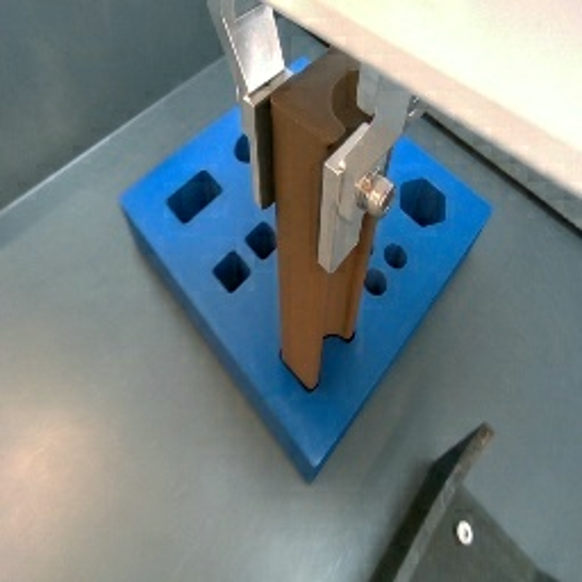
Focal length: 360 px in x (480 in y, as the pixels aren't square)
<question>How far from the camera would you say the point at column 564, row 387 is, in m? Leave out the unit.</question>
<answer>0.291</answer>
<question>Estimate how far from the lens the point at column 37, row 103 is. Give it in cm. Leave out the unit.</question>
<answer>33.9</answer>
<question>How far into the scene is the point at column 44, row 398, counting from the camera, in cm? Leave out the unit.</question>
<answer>27.6</answer>
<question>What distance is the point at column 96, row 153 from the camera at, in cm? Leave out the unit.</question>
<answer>38.9</answer>
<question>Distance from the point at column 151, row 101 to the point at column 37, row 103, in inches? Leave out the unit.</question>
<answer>4.7</answer>
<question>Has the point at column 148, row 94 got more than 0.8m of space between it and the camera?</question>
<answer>No.</answer>
